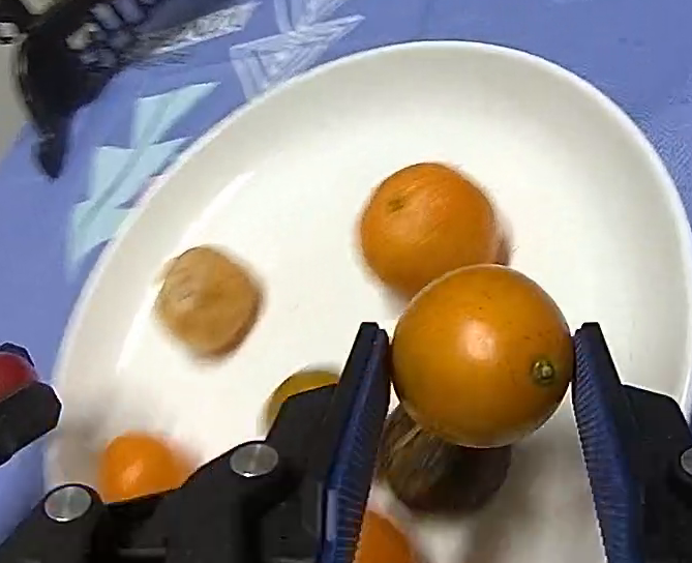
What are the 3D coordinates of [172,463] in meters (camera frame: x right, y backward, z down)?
(-0.063, -0.215, 0.065)

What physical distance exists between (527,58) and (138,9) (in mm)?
382

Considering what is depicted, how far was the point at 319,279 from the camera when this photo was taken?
0.256 meters

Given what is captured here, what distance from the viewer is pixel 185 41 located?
19.04 inches

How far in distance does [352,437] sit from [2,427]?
0.146 meters

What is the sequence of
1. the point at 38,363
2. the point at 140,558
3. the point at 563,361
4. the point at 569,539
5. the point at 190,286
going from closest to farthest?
the point at 140,558 → the point at 563,361 → the point at 569,539 → the point at 190,286 → the point at 38,363

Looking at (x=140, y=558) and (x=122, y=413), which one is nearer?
(x=140, y=558)

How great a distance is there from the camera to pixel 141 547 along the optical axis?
0.079 metres

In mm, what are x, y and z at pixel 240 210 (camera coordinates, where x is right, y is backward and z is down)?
(-50, -297, -32)

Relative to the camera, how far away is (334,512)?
8.2 centimetres

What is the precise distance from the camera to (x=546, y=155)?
0.698ft

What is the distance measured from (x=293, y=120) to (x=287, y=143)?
0.036 ft

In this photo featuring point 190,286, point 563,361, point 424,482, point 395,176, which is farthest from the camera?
point 190,286

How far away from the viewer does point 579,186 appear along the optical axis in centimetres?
19.9

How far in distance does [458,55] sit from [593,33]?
7.4 cm

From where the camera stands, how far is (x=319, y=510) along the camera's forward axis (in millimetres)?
82

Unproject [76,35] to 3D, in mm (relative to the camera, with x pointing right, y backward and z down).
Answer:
(-239, -478, -193)

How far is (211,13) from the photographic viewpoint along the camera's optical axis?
49.1 centimetres

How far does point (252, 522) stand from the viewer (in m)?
0.080

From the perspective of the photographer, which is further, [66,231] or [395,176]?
[66,231]

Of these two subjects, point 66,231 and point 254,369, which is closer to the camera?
point 254,369

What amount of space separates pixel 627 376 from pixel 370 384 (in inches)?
3.40

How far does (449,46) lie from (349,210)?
0.261 ft
